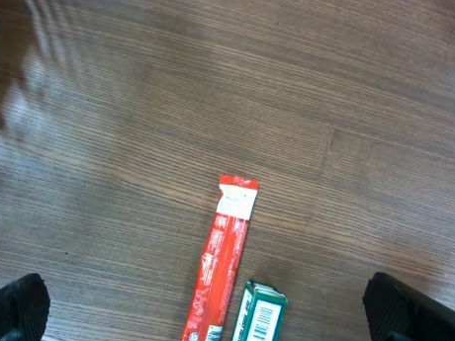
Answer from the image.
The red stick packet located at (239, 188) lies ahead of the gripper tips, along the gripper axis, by 15.3 cm.
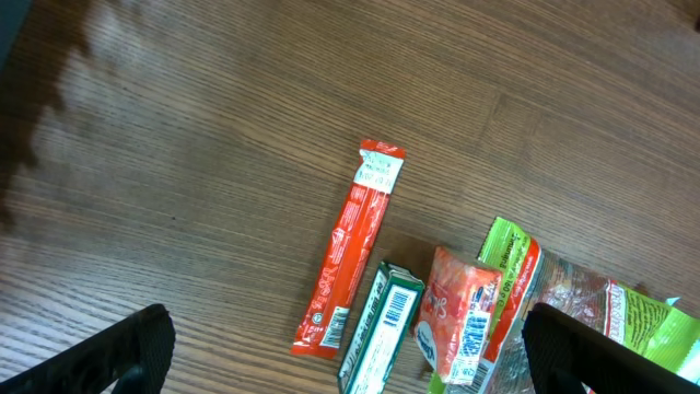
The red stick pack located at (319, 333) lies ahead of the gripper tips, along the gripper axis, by 10.7 cm.
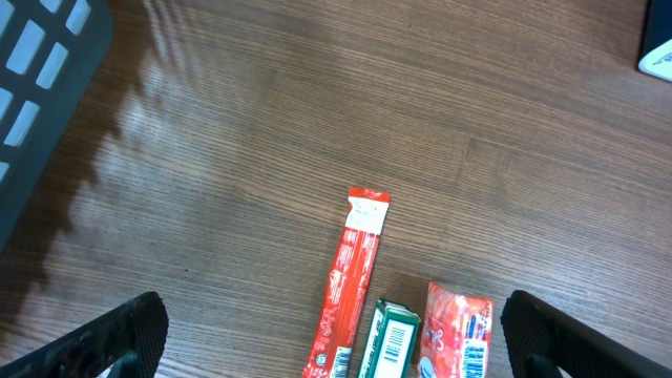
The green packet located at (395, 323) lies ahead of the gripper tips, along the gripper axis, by 9.2 cm.
